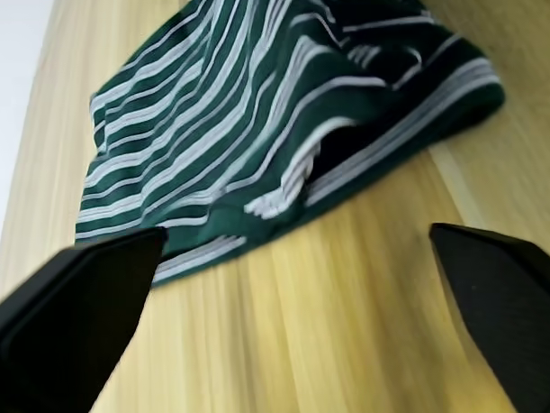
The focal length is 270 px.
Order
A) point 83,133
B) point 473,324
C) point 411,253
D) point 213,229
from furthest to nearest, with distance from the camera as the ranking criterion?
point 83,133, point 213,229, point 411,253, point 473,324

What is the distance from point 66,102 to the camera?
0.408 meters

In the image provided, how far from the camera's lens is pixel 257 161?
0.156m

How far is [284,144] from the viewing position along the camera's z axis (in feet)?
0.462

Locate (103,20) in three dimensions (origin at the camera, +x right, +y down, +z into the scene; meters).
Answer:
(-0.240, -0.261, 0.395)

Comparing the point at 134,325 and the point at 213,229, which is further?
the point at 213,229

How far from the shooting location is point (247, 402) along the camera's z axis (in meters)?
0.129

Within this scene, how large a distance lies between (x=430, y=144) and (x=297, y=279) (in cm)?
8.1

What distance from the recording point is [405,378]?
0.310 feet

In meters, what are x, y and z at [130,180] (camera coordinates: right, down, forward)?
(-0.121, -0.021, 0.233)

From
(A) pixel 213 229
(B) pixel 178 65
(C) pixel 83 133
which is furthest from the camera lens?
(C) pixel 83 133

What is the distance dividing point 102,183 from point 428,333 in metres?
0.273

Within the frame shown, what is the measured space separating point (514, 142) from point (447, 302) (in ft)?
0.195

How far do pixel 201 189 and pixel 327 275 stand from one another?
0.338 ft

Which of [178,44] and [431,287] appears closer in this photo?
[431,287]

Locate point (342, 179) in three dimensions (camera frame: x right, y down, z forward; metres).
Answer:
(0.031, -0.012, 0.125)

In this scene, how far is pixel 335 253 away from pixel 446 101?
7.4 centimetres

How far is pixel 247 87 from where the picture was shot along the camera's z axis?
6.87 inches

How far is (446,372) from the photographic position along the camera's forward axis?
0.289 ft

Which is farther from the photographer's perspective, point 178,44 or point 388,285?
point 178,44

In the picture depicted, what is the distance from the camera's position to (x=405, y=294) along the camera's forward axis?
101 mm

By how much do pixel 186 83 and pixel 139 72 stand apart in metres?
0.080

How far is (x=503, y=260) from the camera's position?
0.200 ft
